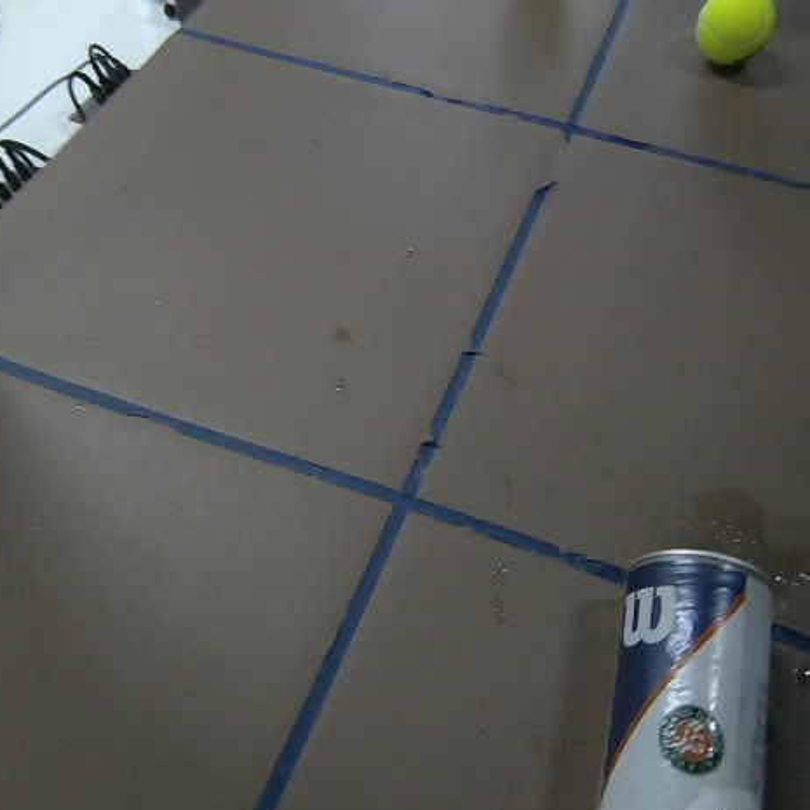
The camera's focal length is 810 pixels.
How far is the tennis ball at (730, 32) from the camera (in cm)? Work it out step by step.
True span ≈ 6.8 cm
Endpoints: (695, 32), (772, 32)
Apparent span = 772 - 695 = 77 px
Distance from the camera = focal length × true span / apparent span = 810 × 6.8 / 77 = 71.5 cm
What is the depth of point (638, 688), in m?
0.412
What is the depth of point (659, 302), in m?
0.617
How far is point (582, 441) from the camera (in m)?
0.547
